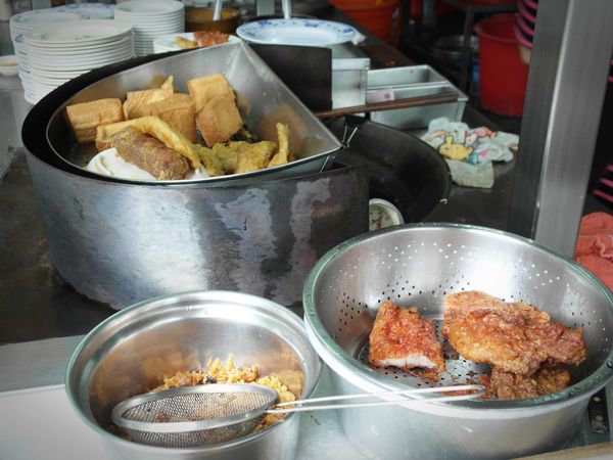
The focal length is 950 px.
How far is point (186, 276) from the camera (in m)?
1.13
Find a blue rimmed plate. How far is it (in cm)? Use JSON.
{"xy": [297, 32], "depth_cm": 182.1}
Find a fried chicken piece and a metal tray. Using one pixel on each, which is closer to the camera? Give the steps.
Fried chicken piece: pixel (508, 333), depth ≈ 100.5 cm
Metal tray: pixel (251, 104), depth ≈ 148.0 cm
Comparison: 100.5 < 148.0
Answer: fried chicken piece
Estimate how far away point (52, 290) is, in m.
1.22
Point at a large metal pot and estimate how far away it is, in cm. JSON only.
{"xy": [188, 213], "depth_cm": 109.0}
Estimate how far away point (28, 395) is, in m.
1.04
